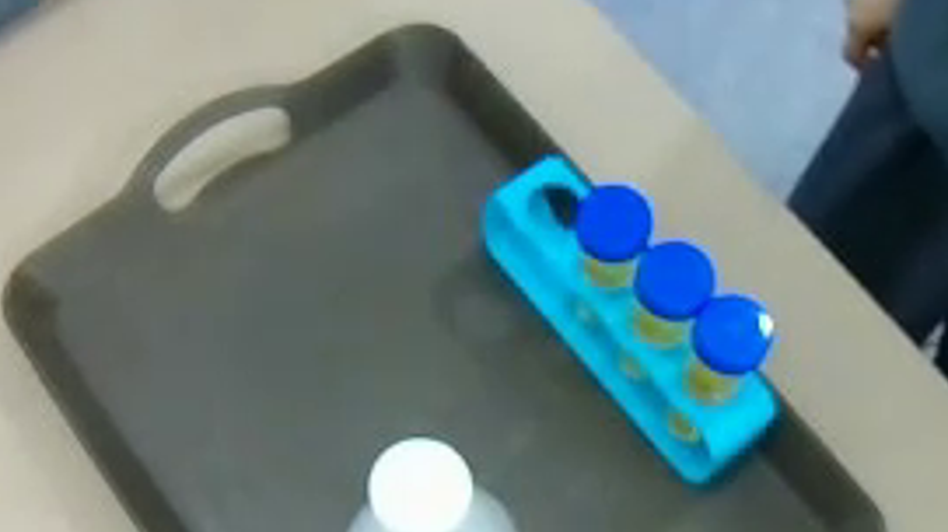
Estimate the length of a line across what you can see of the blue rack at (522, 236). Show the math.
True size: about 17.2 cm
Edge pixels: (504, 184), (742, 450)
Apparent size = sqrt((742 - 504)^2 + (450 - 184)^2) = 357 px
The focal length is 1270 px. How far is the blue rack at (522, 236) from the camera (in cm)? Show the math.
Distance = focal length * true size / apparent size = 1270 * 17.2 / 357 = 61.2 cm
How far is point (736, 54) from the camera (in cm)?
183.5
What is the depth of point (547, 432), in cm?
62.6
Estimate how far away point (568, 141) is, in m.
0.694
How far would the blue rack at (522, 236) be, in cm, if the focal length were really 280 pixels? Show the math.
Distance = focal length * true size / apparent size = 280 * 17.2 / 357 = 13.5 cm
